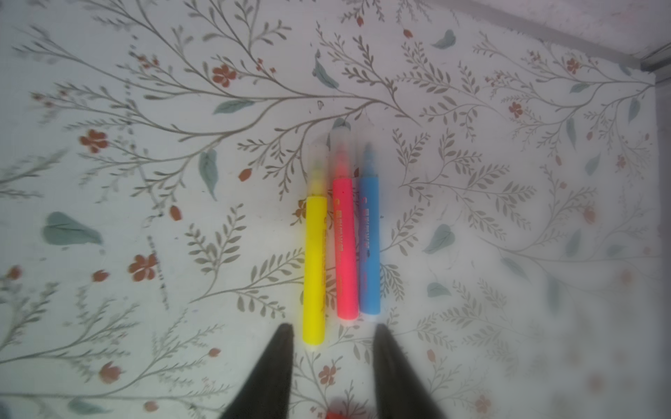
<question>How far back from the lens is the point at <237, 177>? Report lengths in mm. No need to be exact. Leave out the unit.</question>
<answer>165</answer>
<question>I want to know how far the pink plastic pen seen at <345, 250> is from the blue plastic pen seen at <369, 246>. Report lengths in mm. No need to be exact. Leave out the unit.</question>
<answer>18</answer>
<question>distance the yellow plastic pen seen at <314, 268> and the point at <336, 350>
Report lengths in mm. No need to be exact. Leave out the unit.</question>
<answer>63</answer>
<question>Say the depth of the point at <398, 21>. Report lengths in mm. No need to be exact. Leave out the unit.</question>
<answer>203</answer>
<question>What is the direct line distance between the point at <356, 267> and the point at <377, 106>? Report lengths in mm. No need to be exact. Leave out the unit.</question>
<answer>122</answer>
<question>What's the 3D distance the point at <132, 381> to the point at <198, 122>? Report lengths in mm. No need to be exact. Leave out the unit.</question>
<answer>160</answer>
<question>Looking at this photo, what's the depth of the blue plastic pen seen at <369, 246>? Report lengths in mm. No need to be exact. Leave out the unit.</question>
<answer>168</answer>
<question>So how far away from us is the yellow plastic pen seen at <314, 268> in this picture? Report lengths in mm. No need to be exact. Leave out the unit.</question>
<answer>159</answer>
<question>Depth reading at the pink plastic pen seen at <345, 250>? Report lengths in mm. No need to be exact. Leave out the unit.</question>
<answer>164</answer>
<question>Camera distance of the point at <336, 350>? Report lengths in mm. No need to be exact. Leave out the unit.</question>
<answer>173</answer>
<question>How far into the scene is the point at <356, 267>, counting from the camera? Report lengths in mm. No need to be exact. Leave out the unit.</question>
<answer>173</answer>
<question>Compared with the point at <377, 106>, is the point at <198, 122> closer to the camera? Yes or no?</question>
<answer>yes</answer>
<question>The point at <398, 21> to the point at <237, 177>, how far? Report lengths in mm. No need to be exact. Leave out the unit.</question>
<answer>185</answer>
